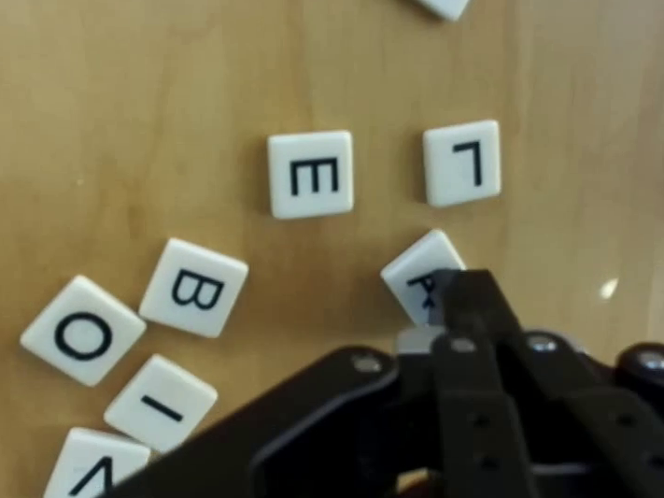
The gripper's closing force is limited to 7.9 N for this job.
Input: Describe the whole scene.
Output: Several white square tiles with black letters are scattered across a light wooden surface. A dark mechanical gripper reaches in from the bottom right and partly covers one of the tiles.
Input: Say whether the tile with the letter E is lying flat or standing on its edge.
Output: The E tile is lying flat with its letter facing up.
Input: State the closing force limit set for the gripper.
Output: The gripper's closing force limit is 7.9 N.
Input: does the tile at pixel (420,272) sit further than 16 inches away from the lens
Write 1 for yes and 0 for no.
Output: 0
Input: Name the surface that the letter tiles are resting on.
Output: The letter tiles are resting on a light brown, wood-grained surface.
